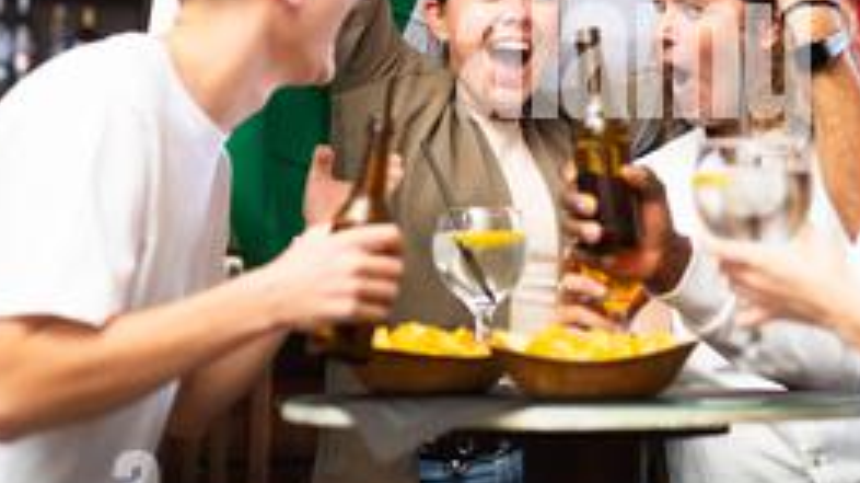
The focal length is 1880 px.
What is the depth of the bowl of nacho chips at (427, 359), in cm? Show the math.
Edges: (352, 368), (501, 368)
Physical size ≈ 11.6 cm
Size in pixels = 501 - 352 = 149 px
Distance from the camera = focal length · physical size / size in pixels = 1880 · 11.6 / 149 = 146.4 cm
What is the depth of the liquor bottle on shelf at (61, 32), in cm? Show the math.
Edges: (59, 2), (59, 54)
Physical size ≈ 12.7 cm
Size in pixels = 54 - 2 = 52 px
Distance from the camera = focal length · physical size / size in pixels = 1880 · 12.7 / 52 = 459.2 cm
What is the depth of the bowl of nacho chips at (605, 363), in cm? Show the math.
Edges: (492, 351), (686, 360)
Physical size ≈ 14.7 cm
Size in pixels = √((686 - 492)² + (360 - 351)²) = 194 px
Distance from the camera = focal length · physical size / size in pixels = 1880 · 14.7 / 194 = 142.5 cm
